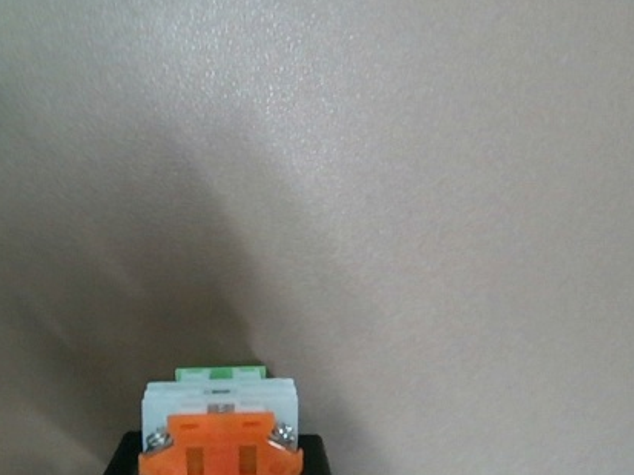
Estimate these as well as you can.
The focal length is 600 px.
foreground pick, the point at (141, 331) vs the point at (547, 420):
The point at (141, 331).
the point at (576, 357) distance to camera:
181 mm.
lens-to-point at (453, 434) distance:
177 mm.
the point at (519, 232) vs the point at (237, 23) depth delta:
25 mm.
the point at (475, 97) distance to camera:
162 mm.
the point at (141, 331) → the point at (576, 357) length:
125 mm.
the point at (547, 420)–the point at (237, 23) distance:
143 mm.
